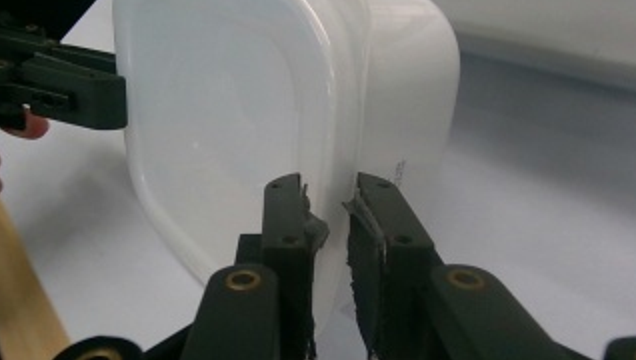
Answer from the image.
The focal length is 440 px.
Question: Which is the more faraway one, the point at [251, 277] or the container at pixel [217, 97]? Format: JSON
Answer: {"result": "container at pixel [217, 97]"}

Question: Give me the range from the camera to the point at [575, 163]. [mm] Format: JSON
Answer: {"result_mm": 169}

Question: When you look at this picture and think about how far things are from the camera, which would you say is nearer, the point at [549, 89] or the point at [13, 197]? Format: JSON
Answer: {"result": "point at [549, 89]"}

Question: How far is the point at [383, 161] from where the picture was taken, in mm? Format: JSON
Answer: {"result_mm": 124}

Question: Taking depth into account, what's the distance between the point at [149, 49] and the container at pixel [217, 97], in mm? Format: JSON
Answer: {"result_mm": 47}

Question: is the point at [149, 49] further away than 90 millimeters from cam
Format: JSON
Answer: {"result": true}

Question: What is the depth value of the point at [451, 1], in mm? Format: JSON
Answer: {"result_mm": 213}

